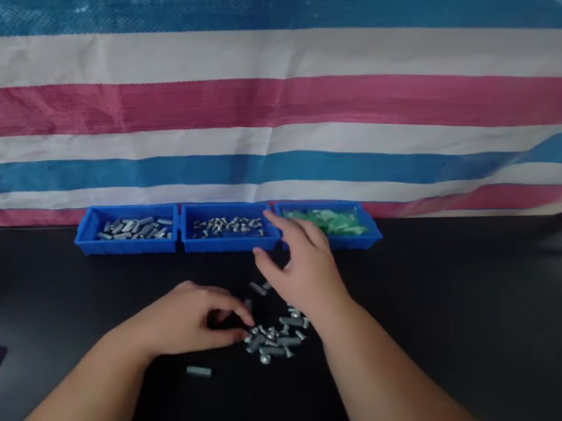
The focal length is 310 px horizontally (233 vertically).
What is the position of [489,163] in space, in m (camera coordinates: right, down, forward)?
(0.294, -0.094, 0.529)

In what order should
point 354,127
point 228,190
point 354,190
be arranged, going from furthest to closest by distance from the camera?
point 354,190
point 228,190
point 354,127

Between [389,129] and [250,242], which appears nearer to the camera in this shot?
[389,129]

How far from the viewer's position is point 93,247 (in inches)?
16.12

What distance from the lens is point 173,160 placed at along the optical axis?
38.6cm

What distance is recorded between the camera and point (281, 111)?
0.349m

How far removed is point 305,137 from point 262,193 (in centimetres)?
14.5

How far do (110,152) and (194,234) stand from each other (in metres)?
0.217

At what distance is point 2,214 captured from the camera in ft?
1.371

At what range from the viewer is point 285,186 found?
49.9 centimetres

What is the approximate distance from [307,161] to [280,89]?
14.9 centimetres

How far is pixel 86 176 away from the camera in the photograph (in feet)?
1.237

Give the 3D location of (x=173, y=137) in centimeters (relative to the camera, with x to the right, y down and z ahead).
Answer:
(-12.8, -11.8, 34.7)

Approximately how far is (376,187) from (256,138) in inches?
9.42

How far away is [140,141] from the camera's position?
0.339 meters

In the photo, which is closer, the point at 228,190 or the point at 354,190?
the point at 228,190

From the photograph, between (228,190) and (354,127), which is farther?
(228,190)

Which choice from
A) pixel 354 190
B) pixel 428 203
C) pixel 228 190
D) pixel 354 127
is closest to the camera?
pixel 354 127

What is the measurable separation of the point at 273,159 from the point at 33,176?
33.6 centimetres

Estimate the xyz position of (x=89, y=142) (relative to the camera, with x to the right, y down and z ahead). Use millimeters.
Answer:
(-226, -107, 318)

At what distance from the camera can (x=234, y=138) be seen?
376mm

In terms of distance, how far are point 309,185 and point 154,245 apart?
0.272 metres

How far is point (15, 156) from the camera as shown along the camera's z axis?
309mm
